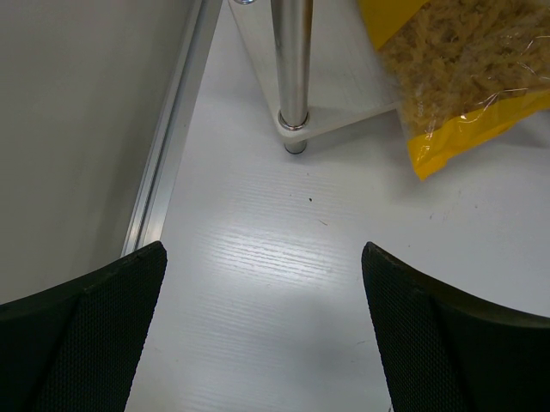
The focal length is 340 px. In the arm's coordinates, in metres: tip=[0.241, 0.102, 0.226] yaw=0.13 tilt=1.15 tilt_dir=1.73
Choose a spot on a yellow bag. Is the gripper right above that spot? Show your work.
Yellow bag: pixel (468, 60)
Where the gripper would land: (282, 279)
Error right in the picture ≈ 0.162 m
Error up in the picture ≈ 0.174 m
Picture right, in the arm's axes = (cos(yaw), sin(yaw)) = (cos(0.13), sin(0.13)) = (0.992, 0.130)
Picture up, in the arm's axes = (-sin(yaw), cos(yaw)) = (-0.130, 0.992)
Move = error right × picture right + error up × picture up = 0.162 × (0.992, 0.130) + 0.174 × (-0.130, 0.992) = (0.138, 0.194) m
Goal = tip + move = (0.241, 0.102) + (0.138, 0.194) = (0.379, 0.296) m
Length of the move = √(0.138² + 0.194²) = 0.238 m
Lined up (within 0.02 m)? 0.238 ≥ 0.02, so no
